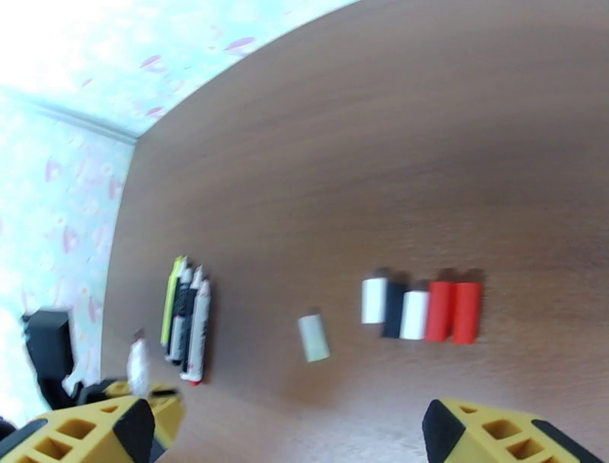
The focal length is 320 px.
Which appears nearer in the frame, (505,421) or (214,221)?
(505,421)

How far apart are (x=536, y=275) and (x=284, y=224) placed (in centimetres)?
22.7

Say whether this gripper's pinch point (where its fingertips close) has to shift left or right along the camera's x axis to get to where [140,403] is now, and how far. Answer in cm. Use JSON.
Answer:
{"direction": "left", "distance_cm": 5.1}

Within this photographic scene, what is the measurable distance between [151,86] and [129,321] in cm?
48.1

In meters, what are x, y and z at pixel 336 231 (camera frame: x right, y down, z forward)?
(0.032, -0.018, 0.269)

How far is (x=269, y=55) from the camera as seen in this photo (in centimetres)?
40.1

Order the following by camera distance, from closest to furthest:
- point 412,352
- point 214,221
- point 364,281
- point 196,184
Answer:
point 412,352
point 364,281
point 214,221
point 196,184

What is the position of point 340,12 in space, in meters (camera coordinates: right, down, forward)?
(0.057, -0.316, 0.323)

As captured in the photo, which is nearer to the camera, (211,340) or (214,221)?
(211,340)

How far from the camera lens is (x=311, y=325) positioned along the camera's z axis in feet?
0.841

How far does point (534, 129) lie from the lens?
0.552ft

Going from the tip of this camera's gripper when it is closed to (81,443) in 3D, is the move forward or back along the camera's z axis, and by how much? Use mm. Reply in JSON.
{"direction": "back", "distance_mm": 34}

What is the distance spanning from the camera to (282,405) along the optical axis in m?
0.270

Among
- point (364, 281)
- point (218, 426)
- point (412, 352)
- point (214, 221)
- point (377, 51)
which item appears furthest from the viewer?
point (214, 221)

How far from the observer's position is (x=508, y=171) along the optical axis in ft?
0.595

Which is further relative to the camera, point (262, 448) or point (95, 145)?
point (95, 145)

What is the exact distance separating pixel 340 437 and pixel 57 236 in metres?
0.752

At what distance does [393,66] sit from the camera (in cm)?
25.8

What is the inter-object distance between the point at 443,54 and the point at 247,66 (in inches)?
12.47

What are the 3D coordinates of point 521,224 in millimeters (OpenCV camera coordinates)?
(148, -20, 171)

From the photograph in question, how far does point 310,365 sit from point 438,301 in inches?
4.83

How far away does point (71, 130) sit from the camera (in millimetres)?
617

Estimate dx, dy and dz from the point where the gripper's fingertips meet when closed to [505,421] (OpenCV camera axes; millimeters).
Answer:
(58, -1, -23)

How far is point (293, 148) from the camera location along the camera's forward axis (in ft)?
1.060

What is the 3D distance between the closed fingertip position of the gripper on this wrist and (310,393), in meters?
0.177

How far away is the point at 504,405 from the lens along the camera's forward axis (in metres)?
0.155

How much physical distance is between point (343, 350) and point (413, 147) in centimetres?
17.0
